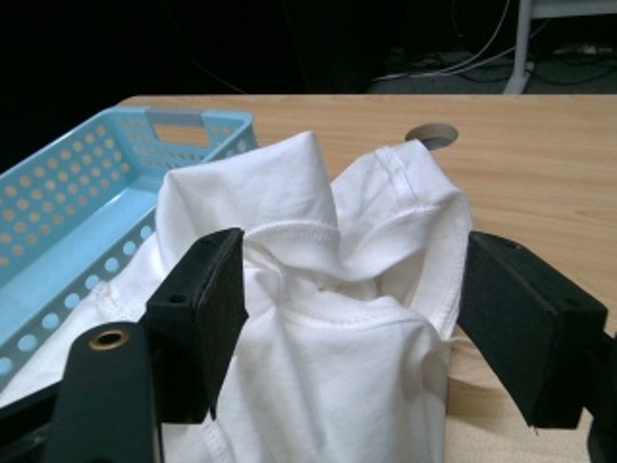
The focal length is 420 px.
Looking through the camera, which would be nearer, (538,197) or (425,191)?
(425,191)

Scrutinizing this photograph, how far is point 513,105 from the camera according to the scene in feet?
1.350

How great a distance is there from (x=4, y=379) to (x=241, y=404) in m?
0.144

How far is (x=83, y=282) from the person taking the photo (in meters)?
0.244

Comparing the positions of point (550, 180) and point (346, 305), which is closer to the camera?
point (346, 305)

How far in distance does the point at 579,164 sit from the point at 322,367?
0.904 ft

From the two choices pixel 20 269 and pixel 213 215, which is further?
pixel 20 269

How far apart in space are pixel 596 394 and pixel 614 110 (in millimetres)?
397

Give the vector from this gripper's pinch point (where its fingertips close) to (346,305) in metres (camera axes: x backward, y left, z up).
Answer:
(-0.085, -0.007, -0.028)

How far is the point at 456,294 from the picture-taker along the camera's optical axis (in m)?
0.225

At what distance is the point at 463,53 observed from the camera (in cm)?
187.2

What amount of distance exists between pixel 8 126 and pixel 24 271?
1.022 m

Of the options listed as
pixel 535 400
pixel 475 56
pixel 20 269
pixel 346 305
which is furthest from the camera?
pixel 475 56

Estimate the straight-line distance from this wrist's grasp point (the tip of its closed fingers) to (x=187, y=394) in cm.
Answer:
5.6

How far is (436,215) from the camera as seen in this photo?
8.49 inches

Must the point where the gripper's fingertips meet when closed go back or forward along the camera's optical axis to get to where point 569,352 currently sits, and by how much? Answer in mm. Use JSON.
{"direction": "back", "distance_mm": 44}

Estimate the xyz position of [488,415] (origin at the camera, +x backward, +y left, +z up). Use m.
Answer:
(-0.209, -0.091, -0.093)

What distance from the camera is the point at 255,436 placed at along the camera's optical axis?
159 millimetres

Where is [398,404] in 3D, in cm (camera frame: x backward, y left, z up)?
(-17.0, -3.7, -7.0)

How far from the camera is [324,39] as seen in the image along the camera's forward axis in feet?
4.790

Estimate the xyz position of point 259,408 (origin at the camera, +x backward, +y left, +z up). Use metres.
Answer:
(-0.168, 0.020, -0.071)

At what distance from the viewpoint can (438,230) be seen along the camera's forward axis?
223 mm

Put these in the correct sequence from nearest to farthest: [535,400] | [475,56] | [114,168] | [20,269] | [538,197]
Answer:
[535,400] < [538,197] < [20,269] < [114,168] < [475,56]

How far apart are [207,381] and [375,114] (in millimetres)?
431

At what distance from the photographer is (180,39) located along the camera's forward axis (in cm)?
150.0

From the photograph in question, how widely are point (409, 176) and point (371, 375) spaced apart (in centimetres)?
10.5

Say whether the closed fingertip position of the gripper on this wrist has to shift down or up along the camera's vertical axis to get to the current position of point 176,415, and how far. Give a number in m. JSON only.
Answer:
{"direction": "down", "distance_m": 0.025}
